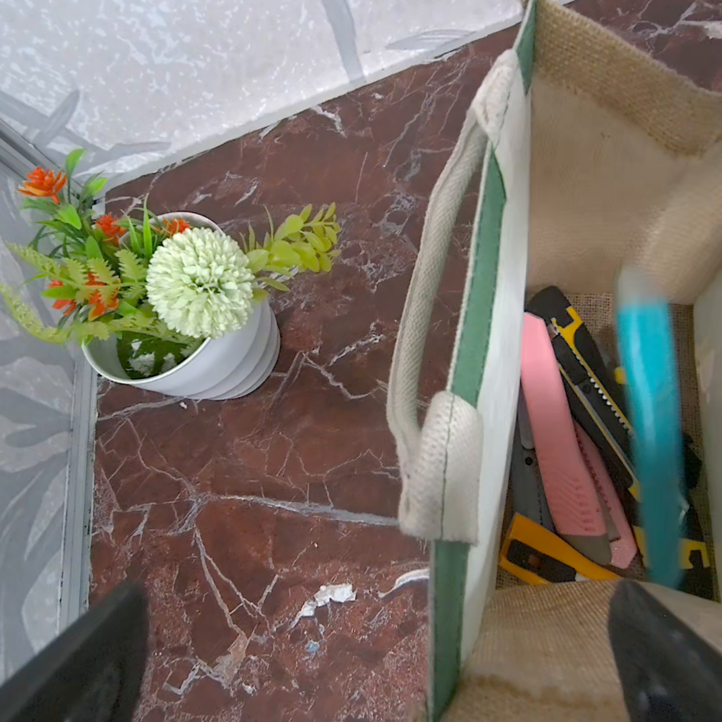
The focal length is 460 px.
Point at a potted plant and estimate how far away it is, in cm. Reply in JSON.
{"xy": [156, 291], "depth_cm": 26.9}
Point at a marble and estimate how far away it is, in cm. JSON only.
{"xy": [247, 494], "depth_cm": 38.7}
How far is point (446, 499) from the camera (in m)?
0.127
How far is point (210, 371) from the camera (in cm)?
32.8
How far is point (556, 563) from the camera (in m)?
0.295
